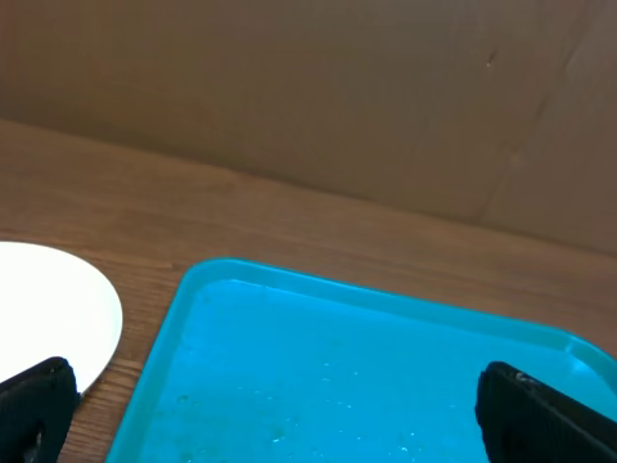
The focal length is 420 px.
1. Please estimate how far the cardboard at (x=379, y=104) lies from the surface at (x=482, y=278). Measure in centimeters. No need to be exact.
Approximately 26 cm
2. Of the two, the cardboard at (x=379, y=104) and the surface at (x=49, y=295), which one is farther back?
The cardboard at (x=379, y=104)
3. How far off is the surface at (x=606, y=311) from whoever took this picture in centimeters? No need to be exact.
Approximately 53 cm
